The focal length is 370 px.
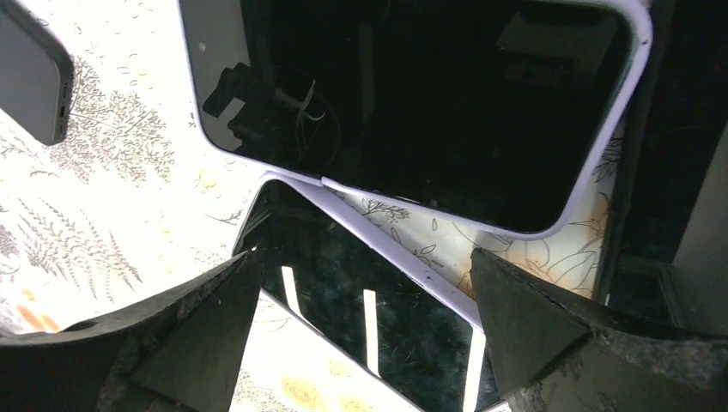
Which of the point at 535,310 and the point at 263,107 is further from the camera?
the point at 263,107

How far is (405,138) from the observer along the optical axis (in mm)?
128

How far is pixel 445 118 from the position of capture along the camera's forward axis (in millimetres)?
119

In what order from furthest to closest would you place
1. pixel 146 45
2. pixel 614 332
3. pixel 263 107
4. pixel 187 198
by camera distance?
pixel 187 198 → pixel 146 45 → pixel 263 107 → pixel 614 332

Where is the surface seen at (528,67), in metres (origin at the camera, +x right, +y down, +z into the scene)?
(0.045, -0.040, 0.103)

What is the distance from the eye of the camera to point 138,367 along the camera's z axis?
0.070m

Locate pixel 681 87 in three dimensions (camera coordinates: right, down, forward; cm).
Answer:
(7.9, -3.1, 9.3)

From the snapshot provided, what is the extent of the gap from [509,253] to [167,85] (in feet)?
0.550

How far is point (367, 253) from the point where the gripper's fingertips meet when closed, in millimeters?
9

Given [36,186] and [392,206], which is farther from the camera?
[36,186]

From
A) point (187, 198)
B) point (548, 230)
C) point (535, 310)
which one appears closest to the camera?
point (535, 310)

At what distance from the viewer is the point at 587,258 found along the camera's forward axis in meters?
0.134

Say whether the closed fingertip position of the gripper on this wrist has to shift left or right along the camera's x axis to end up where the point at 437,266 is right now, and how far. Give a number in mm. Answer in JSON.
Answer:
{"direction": "right", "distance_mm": 31}

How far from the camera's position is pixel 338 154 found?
14.1 centimetres

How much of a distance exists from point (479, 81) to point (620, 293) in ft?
0.285

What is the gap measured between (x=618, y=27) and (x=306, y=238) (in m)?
0.133

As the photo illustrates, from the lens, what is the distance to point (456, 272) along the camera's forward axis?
0.160 metres

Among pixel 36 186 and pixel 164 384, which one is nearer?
pixel 164 384

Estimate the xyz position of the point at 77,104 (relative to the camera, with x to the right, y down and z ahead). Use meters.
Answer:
(-0.159, -0.058, 0.201)

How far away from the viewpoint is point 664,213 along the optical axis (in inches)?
4.24

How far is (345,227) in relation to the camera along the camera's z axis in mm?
157

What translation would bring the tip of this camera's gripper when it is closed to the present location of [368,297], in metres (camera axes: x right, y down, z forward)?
(0.001, 0.022, 0.022)

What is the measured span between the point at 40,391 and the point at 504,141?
119 mm

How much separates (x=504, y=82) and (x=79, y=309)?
1.335ft

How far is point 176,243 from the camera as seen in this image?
0.229 m

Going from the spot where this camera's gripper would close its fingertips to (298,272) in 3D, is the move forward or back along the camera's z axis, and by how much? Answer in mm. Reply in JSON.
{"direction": "forward", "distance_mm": 33}

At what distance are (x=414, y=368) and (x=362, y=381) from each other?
5.5 cm
